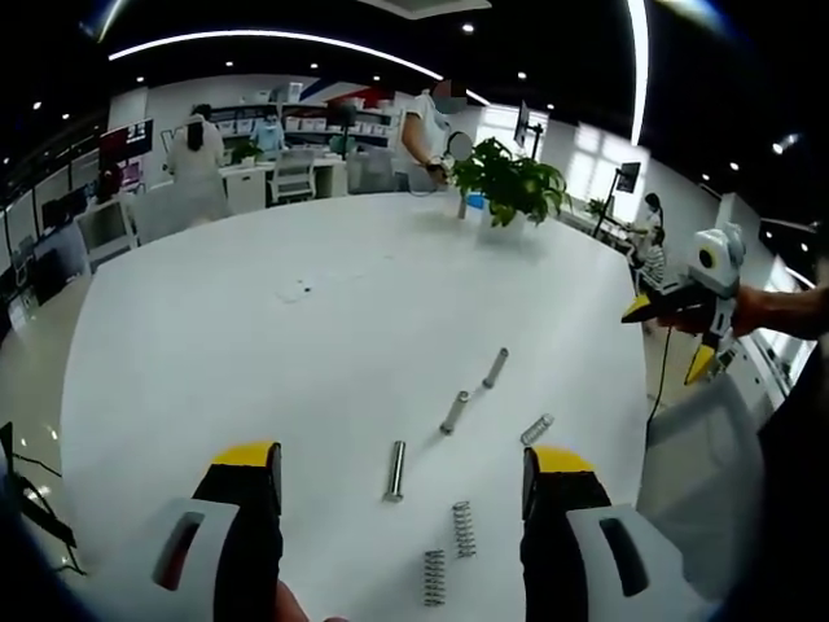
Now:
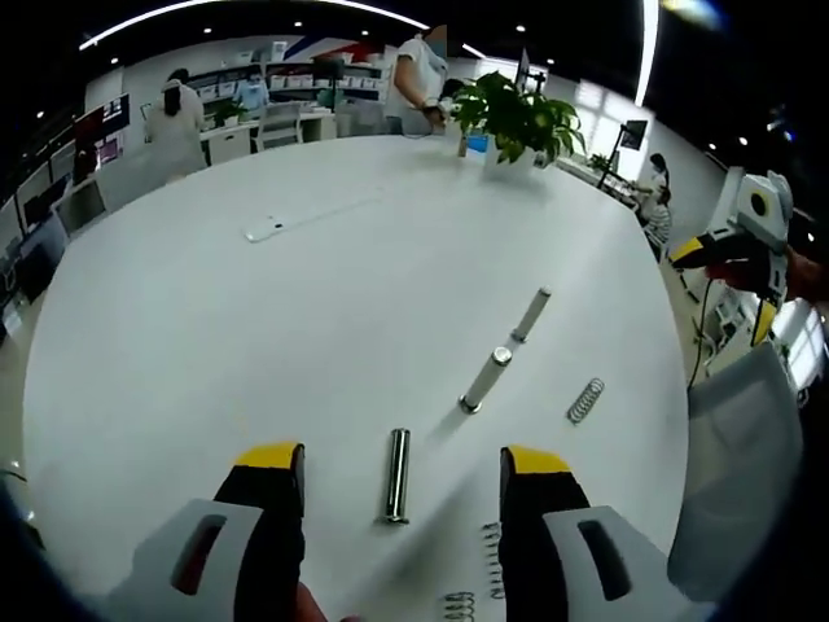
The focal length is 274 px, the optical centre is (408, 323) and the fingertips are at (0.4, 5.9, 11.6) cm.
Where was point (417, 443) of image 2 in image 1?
[409, 453]
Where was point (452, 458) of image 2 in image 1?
[433, 462]
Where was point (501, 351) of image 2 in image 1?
[463, 393]
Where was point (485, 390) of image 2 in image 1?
[455, 420]
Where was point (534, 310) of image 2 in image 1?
[498, 364]
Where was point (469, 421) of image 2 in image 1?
[446, 441]
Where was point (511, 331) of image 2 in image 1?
[483, 378]
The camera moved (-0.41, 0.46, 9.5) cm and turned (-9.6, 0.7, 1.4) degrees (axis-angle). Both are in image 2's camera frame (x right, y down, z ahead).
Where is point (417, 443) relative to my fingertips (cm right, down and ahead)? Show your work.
Match in image 1: (409, 453)
Lens distortion: too large to triangulate
Estimated depth ≈ 15.9 cm
Right of the camera ≈ 0.6 cm
Down from the camera ≈ 7.4 cm
Offset = (right, down, depth) - fingertips = (0.6, 7.4, 15.9) - (0.4, 5.9, 11.6) = (0.2, 1.5, 4.3) cm
Between the fingers? no
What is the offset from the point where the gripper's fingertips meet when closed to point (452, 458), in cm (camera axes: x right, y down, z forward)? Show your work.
Match in image 1: (433, 462)
Lens distortion: too large to triangulate
Estimated depth ≈ 15.4 cm
Right of the camera ≈ 2.7 cm
Down from the camera ≈ 8.3 cm
Offset = (right, down, depth) - fingertips = (2.7, 8.3, 15.4) - (0.4, 5.9, 11.6) = (2.3, 2.4, 3.8) cm
Between the fingers? no
